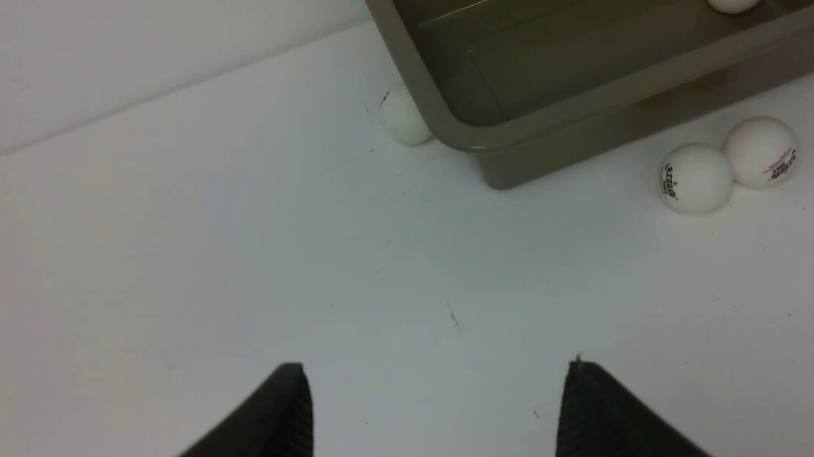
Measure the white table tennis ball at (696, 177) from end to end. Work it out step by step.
Actual size ≈ 4.0 cm
Edges: (696, 143), (696, 214)
Size in pixels = 214 − 143 = 71 px
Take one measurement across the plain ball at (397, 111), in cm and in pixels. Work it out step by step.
Actual size ≈ 3.8 cm
Edges: (387, 93), (415, 144)
Size in pixels = √((415 − 387)² + (144 − 93)²) = 58 px
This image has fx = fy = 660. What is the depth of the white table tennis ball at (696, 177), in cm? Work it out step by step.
Distance from the camera = focal length × actual size / size in pixels = 660 × 4.0 / 71 = 37.2 cm
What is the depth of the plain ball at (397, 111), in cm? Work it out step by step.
Distance from the camera = focal length × actual size / size in pixels = 660 × 3.8 / 58 = 43.2 cm
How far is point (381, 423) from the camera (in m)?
0.356
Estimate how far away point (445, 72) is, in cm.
47.9
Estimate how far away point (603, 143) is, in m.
0.404
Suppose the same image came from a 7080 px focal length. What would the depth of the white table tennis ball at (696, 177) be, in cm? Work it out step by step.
Distance from the camera = focal length × actual size / size in pixels = 7080 × 4.0 / 71 = 398.9 cm
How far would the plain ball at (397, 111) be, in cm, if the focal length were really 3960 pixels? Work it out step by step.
Distance from the camera = focal length × actual size / size in pixels = 3960 × 3.8 / 58 = 259.4 cm
